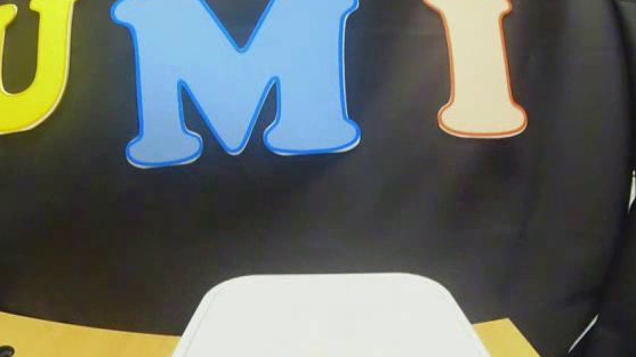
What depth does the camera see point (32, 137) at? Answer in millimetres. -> 447
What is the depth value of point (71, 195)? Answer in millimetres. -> 477
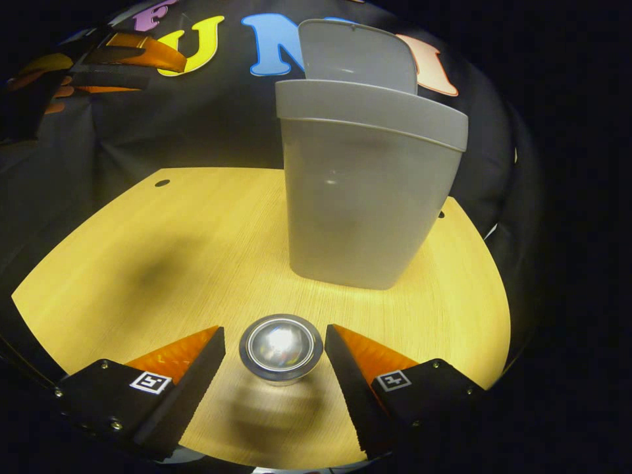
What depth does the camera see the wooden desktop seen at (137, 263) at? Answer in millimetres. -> 270
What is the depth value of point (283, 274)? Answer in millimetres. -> 303
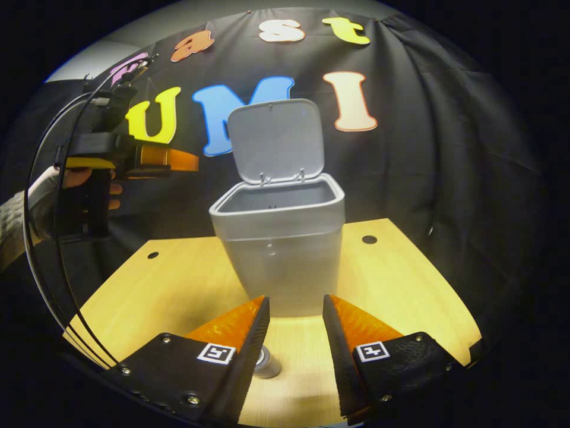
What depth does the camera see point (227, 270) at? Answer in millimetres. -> 508
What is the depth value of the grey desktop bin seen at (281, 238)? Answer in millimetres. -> 250
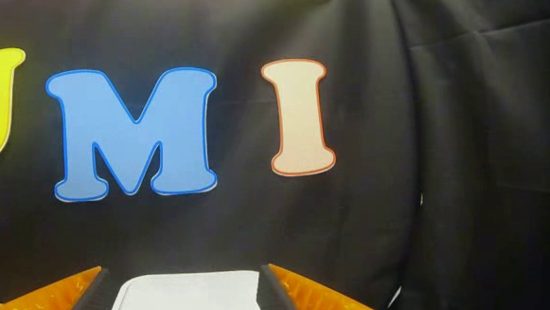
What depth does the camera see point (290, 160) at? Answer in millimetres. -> 681
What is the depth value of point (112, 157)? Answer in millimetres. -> 522
